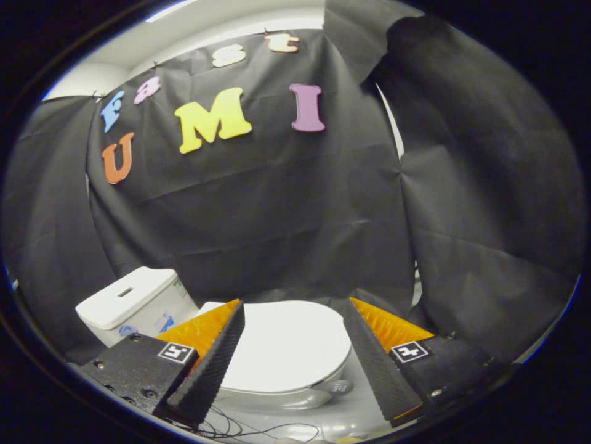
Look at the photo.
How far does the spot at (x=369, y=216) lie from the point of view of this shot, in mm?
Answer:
Its depth is about 963 millimetres.
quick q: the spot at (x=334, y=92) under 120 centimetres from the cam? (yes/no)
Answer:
yes
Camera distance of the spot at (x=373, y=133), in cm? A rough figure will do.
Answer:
Approximately 81 centimetres.
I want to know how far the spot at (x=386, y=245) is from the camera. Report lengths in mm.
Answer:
Roughly 965 millimetres from the viewpoint.
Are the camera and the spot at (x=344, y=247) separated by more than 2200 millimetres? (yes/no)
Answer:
no
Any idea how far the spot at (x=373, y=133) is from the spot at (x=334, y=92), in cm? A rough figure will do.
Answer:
Close to 33 centimetres.
